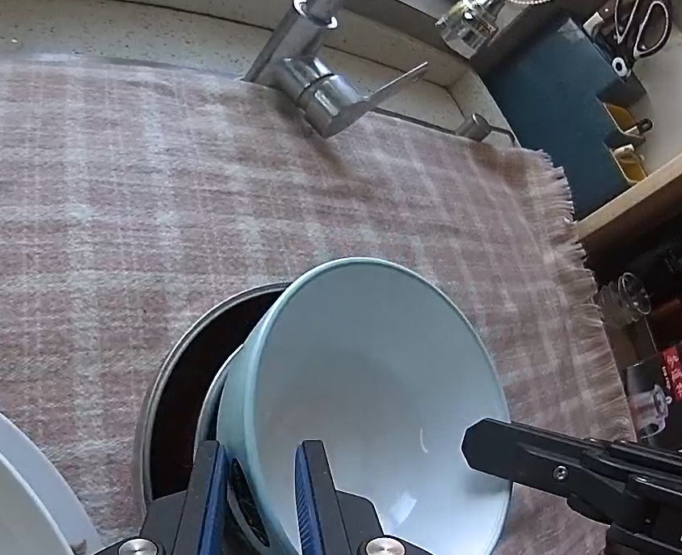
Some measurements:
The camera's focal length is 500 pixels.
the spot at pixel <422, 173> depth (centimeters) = 43
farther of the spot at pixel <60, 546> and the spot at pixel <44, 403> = spot at pixel <44, 403>
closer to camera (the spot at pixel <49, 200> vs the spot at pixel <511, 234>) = spot at pixel <49, 200>
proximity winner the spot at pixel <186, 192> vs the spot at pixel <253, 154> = spot at pixel <186, 192>
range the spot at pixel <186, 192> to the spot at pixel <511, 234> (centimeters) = 33
